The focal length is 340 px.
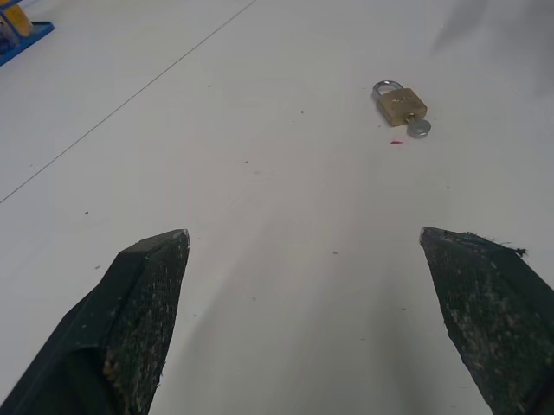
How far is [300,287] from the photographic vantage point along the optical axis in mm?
154

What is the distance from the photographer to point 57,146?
0.849 feet

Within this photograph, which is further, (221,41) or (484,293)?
(221,41)

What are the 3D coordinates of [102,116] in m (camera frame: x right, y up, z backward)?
(-0.142, 0.075, -0.275)

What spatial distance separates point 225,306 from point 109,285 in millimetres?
93

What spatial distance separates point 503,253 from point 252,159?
0.16m

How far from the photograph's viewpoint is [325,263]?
160mm

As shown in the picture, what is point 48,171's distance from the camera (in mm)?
242

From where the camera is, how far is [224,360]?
0.446 feet

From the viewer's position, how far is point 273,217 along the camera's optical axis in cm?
18.2

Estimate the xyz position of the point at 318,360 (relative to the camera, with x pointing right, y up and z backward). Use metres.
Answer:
(0.016, -0.059, -0.131)

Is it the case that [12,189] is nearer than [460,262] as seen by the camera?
No

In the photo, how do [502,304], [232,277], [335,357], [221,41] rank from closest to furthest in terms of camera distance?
[502,304]
[335,357]
[232,277]
[221,41]

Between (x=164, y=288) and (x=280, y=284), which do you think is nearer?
(x=164, y=288)

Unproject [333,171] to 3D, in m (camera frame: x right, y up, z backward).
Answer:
(0.033, 0.021, -0.197)

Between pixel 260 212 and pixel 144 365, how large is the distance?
121 millimetres

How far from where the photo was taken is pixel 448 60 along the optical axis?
24.5 centimetres

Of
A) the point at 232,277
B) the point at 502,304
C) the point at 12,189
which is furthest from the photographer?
the point at 12,189

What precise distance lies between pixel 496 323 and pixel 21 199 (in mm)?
271

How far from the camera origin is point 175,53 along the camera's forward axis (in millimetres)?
327

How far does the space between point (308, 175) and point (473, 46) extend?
0.568ft

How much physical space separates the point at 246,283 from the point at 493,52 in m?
0.24

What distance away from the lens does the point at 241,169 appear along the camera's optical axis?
208mm
